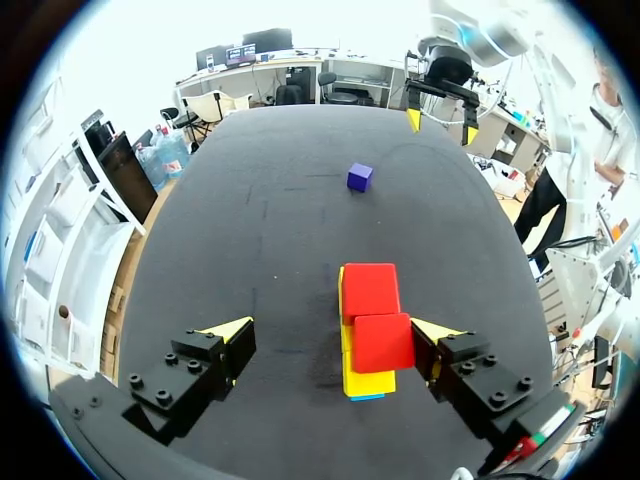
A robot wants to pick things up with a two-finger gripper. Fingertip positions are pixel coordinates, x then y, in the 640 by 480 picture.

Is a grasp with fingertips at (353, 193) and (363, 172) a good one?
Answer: Yes

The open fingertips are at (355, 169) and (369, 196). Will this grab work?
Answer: Yes

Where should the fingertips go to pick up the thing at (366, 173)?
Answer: [[344, 176], [374, 187]]

